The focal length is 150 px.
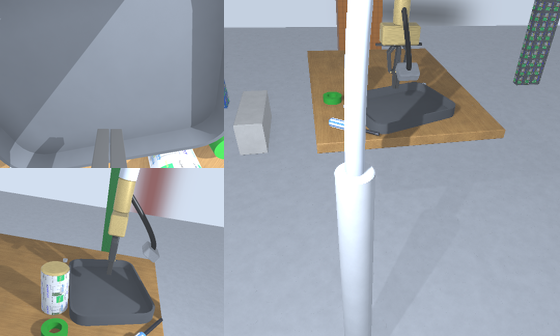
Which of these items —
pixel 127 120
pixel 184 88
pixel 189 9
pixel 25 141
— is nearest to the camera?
pixel 189 9

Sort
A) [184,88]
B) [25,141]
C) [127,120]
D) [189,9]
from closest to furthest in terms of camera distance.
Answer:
1. [189,9]
2. [184,88]
3. [127,120]
4. [25,141]

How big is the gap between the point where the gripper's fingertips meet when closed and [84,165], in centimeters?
13.0

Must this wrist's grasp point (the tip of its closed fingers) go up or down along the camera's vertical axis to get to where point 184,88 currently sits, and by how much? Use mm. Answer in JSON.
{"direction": "up", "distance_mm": 32}

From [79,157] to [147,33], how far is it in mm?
189

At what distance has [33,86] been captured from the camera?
0.567 ft

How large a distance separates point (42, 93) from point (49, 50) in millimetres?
55

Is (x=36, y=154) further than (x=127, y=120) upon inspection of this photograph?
Yes

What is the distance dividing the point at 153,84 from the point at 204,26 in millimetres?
73

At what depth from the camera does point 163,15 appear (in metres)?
0.134

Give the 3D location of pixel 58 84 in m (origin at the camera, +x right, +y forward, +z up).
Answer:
(-0.059, 0.172, -0.001)

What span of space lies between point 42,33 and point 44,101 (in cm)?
8.2

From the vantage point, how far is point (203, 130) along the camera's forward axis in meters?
0.201

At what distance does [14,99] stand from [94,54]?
0.112m

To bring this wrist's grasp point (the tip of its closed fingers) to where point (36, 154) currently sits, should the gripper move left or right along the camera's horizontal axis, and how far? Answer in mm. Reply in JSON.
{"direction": "left", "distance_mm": 115}

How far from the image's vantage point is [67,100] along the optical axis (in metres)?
0.184

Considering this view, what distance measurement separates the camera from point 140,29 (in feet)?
0.461

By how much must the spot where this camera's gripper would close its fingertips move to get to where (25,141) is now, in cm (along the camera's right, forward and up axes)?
(-12.4, 11.2, -4.6)

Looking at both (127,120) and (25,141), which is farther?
(25,141)

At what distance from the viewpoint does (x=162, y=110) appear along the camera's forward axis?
195mm

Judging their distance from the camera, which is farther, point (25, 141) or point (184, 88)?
point (25, 141)

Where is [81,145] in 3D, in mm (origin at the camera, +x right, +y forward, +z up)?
(-45, 232, -91)

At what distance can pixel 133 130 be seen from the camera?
0.215m

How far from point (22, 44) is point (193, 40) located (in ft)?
0.531

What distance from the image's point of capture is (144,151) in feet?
0.670

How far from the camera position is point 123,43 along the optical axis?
147 mm

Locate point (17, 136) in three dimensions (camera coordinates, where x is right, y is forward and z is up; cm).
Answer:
(-13.3, 21.8, -7.3)
